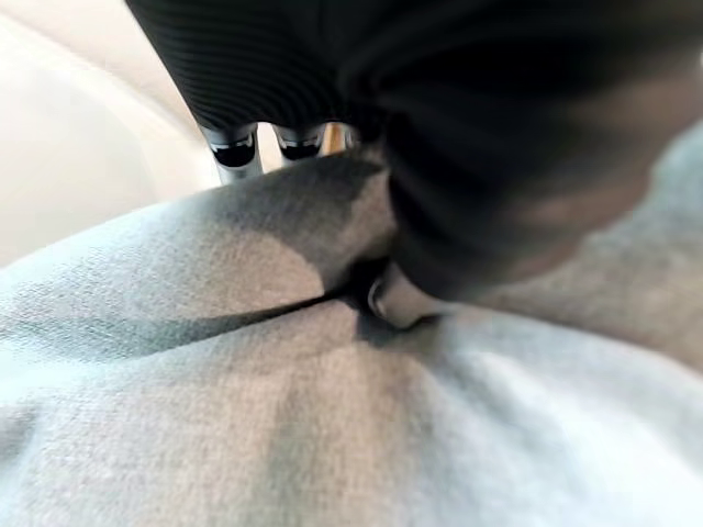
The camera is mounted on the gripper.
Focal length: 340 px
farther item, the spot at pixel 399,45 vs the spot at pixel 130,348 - The spot at pixel 130,348
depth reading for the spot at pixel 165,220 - 0.094 meters
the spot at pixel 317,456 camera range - 0.083 meters
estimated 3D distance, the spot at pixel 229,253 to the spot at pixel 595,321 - 0.109 meters
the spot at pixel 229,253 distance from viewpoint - 0.091 meters
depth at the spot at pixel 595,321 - 0.105 meters
